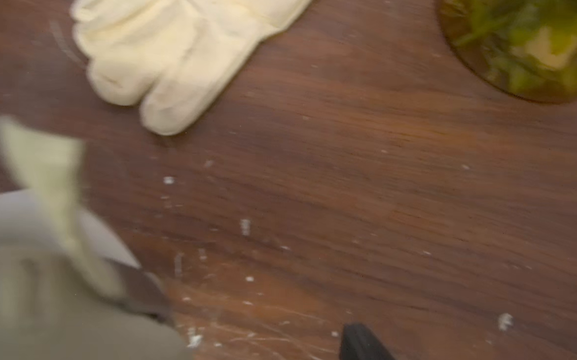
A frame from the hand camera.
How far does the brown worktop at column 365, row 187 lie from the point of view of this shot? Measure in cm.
24.2cm.
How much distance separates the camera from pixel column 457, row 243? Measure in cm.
24.3cm.
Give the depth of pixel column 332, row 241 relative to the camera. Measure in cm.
22.8cm.
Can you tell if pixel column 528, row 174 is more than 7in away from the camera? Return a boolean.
True
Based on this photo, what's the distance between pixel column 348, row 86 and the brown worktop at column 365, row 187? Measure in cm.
7.5cm.
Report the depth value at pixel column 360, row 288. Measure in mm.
223mm.
